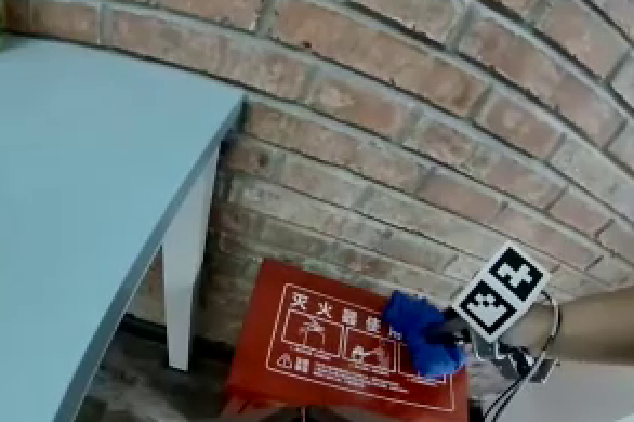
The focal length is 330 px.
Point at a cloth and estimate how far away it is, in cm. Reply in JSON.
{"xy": [407, 317], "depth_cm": 48.5}
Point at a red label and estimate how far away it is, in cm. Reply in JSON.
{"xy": [317, 340], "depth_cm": 43.9}
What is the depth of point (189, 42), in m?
0.311
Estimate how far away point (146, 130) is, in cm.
24.8
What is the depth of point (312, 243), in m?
0.523
